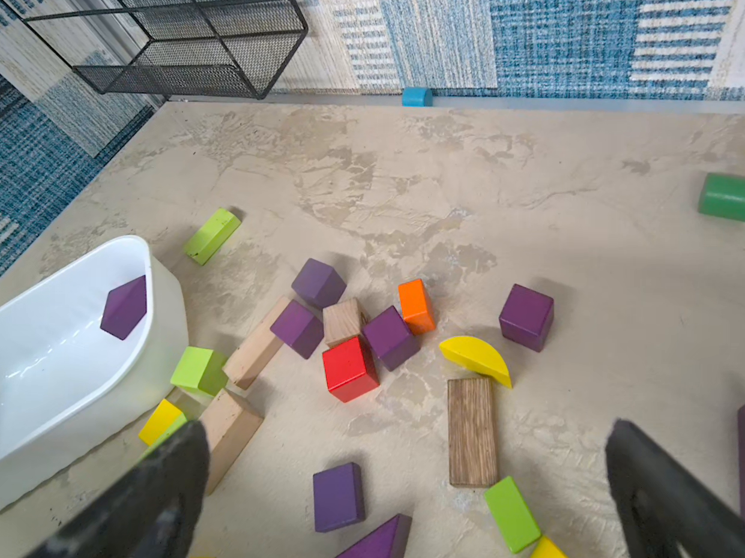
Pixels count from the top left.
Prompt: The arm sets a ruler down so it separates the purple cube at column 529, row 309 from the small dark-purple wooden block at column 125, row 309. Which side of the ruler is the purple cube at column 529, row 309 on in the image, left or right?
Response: Right

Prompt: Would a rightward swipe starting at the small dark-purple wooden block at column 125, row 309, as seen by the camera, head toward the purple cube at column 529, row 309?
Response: Yes

